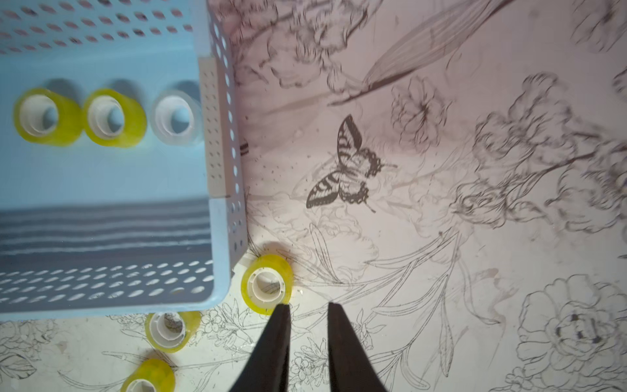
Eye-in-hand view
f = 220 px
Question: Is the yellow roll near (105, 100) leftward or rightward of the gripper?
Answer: left

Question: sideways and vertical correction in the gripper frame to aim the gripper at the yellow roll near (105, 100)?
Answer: You'd move 190 mm left and 69 mm up.

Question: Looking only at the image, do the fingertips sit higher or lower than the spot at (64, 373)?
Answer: In the image, the fingertips appear higher than the spot at (64, 373).

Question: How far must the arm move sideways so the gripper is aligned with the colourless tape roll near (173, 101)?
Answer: 127 mm left.

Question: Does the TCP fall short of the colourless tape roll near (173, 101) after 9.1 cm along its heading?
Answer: yep

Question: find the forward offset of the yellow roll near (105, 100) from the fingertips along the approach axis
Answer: Looks like 153 mm.

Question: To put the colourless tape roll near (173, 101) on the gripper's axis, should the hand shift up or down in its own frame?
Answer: The gripper should go up.

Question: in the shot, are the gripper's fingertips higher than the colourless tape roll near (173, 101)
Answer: Nope.

